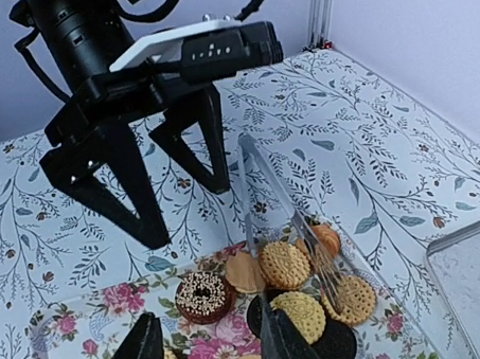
Operator: After mirroring the image left-to-right, on which side of the gripper, right or left, would the golden cookie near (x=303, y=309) sit?
Robot: Left.
Operator: If the gripper must move toward the golden cookie, should it shift left or right in the camera image?
Robot: Right.
